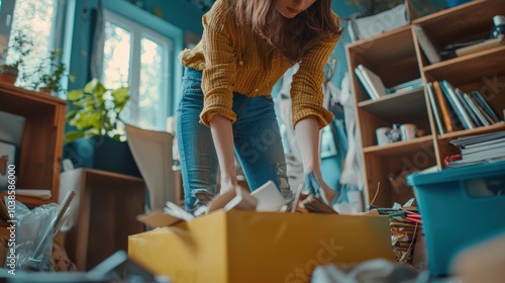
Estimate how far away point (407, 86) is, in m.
2.527
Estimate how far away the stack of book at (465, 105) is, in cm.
214.3
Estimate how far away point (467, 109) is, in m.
2.105
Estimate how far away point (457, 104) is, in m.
2.132
